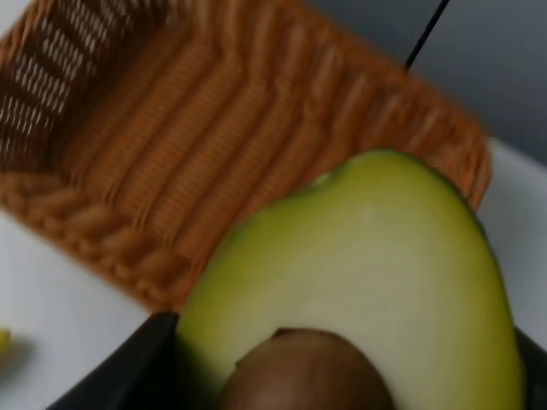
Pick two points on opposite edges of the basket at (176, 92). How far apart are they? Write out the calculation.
Physical size ~ 22.3 cm
Edge pixels: (126, 290), (315, 11)
Size in pixels = sqrt((315 - 126)**2 + (290 - 11)**2) = 337 px
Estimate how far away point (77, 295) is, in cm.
38.3
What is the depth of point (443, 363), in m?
0.096
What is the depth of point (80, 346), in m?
0.378
